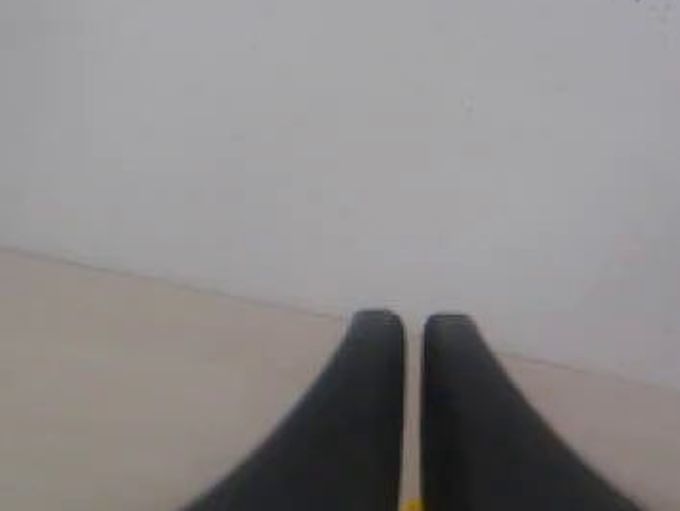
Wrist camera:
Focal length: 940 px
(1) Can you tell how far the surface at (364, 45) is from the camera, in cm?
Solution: approx. 64.1 cm
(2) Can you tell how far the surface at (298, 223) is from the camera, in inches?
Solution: approx. 27.8 in
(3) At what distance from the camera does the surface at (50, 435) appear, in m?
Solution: approx. 0.528 m
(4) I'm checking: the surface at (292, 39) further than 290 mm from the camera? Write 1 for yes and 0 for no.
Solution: 1
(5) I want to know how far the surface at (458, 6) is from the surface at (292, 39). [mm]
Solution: approx. 116 mm
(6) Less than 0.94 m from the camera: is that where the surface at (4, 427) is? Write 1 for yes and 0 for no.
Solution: 1
